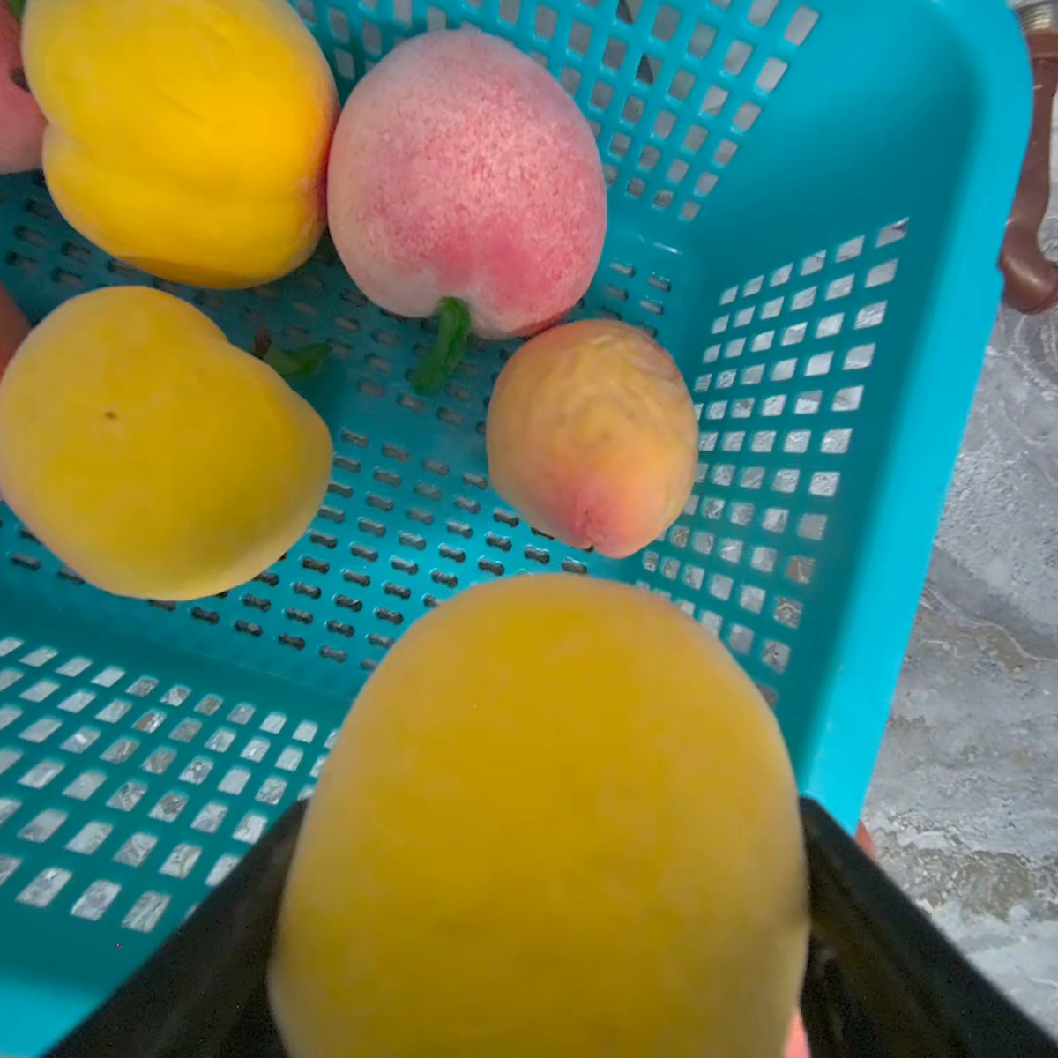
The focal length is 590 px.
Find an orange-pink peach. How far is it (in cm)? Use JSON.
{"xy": [592, 413], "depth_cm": 16.2}
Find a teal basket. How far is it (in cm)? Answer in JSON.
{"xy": [17, 755], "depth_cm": 15.4}
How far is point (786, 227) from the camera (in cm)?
18.5
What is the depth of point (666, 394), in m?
0.17
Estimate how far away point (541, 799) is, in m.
0.07
